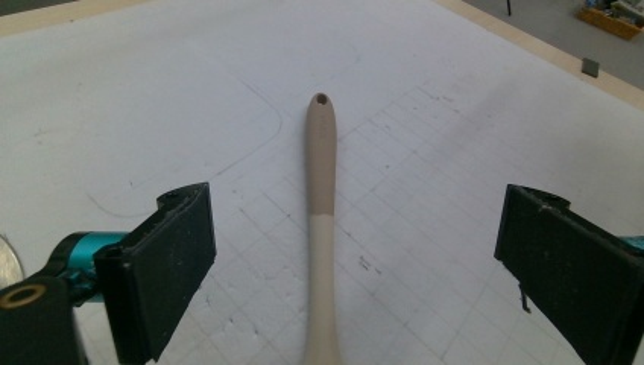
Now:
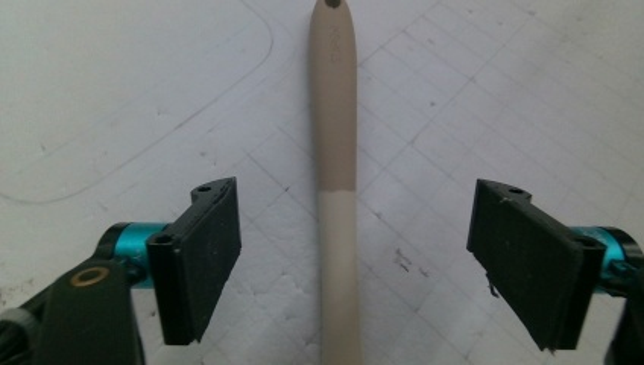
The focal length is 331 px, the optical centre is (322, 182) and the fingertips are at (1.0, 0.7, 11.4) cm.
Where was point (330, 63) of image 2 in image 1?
[319, 138]
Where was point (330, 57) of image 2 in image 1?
[319, 134]
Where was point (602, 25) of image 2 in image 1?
[504, 120]
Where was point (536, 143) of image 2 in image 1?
[457, 194]
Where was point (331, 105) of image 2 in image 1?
[319, 164]
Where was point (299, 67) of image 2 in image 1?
[299, 140]
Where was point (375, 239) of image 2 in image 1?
[346, 249]
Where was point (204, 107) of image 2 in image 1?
[235, 162]
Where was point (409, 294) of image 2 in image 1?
[368, 284]
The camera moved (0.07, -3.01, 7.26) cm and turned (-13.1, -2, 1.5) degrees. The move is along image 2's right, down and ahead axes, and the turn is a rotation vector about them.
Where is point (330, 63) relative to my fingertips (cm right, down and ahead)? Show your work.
Same point in image 1: (319, 138)
Lens distortion: small
Without the rotation = (319, 138) rotated by (13.1, 2, -1.5) degrees = (329, 57)
Shift in y = 57 - 63 = -6 px, too small to triangulate
Depth ≈ 15.2 cm
Right of the camera = (x - centre x) * depth / focal length = (330 - 322) * 15.2 / 331 = 0.4 cm
Down from the camera = (y - centre y) * depth / focal length = (63 - 182) * 15.2 / 331 = -5.5 cm
From the fingertips = (right, down, depth) - fingertips = (0.4, -5.5, 15.2) - (1.0, 0.7, 11.4) = (-0.6, -6.2, 3.8) cm
Between the fingers? no
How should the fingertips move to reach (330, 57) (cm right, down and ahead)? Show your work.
Same point in image 1: (319, 134)
Lens distortion: small
Without the rotation = (319, 134) rotated by (13.1, 2, -1.5) degrees = (328, 53)
Shift in y = 53 - 57 = -4 px, too small to triangulate
Depth ≈ 15.4 cm
Right of the camera = (x - centre x) * depth / focal length = (330 - 322) * 15.4 / 331 = 0.4 cm
Down from the camera = (y - centre y) * depth / focal length = (57 - 182) * 15.4 / 331 = -5.8 cm
From the fingertips = (right, down, depth) - fingertips = (0.4, -5.8, 15.4) - (1.0, 0.7, 11.4) = (-0.6, -6.5, 4.0) cm
Between the fingers? no
